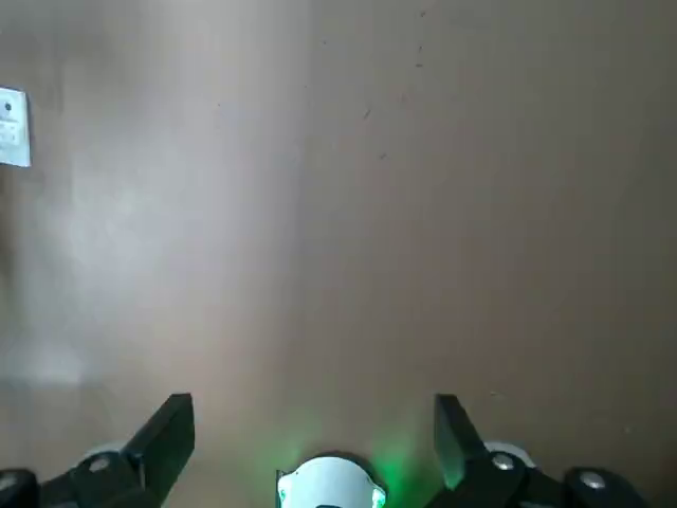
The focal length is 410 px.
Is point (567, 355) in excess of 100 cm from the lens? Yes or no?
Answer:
No.
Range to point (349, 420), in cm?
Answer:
I'd estimate 67.4 cm.
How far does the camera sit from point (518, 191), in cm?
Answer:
Approximately 54.5 cm.
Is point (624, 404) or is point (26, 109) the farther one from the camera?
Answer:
That's point (624, 404).
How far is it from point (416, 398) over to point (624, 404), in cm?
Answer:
About 32.5 cm apart.
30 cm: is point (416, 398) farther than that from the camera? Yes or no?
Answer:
Yes.
